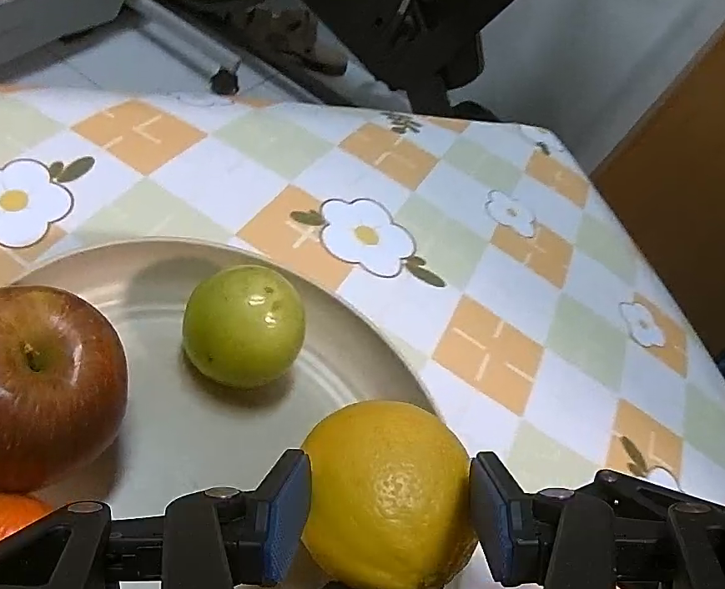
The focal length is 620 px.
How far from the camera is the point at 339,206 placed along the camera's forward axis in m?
0.338

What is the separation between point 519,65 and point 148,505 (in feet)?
4.193

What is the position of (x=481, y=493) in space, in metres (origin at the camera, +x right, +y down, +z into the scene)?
(0.027, 0.045, 0.134)

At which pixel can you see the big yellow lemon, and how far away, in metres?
(390, 499), 0.149 metres

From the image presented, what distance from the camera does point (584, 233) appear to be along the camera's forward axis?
0.432m

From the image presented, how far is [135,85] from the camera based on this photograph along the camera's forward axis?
1.071 m

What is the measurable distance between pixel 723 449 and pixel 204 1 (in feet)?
4.015

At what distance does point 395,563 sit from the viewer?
0.143 m

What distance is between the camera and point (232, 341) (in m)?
0.213

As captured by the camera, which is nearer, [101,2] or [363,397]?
[363,397]

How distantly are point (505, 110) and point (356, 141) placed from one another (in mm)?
1057

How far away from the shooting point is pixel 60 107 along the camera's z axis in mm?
300

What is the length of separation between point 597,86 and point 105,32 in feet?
3.389

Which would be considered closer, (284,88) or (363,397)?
(363,397)

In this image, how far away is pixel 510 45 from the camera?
1.243 m

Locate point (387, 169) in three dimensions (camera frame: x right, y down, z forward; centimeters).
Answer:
(1.5, -7.7, 37.9)

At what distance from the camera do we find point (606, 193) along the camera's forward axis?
75.9 centimetres

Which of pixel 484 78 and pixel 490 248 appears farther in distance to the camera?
pixel 484 78
